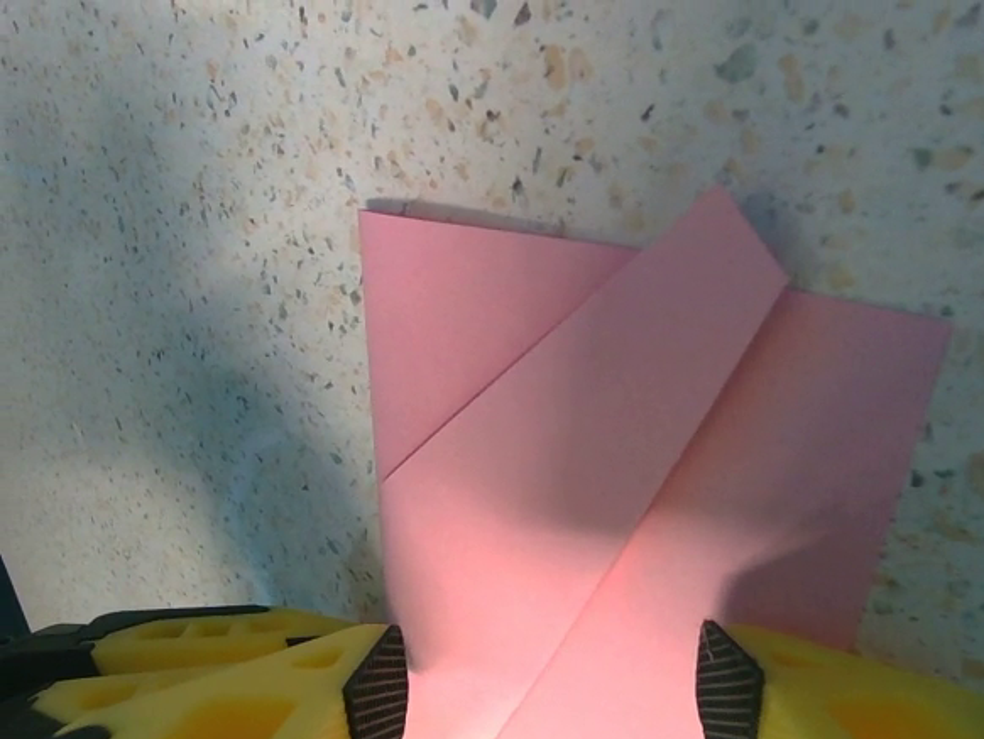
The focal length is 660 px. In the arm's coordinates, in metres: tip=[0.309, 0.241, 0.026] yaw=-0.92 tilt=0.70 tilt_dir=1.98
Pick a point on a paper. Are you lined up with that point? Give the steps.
Paper: at (546, 423)
Going straight down, the gripper lands at: (624, 600)
Offset right in the image ~ -0.014 m
Offset up in the image ~ 0.027 m
Image right, in the arm's axes = (cos(yaw), sin(yaw)) = (cos(-0.92), sin(-0.92)) = (0.606, -0.796)
Image up, in the arm's axes = (-sin(yaw), cos(yaw)) = (0.796, 0.606)
Move = offset right * image right + offset up * image up = -0.014 * (0.606, -0.796) + 0.027 * (0.796, 0.606) = (0.013, 0.028) m
Target = tip + move = (0.309, 0.241) + (0.013, 0.028) = (0.322, 0.269) m
Length of the move = sqrt(0.013**2 + 0.028**2) = 0.031 m
Lined up (within 0.02 m)? 0.031 >= 0.02, so no
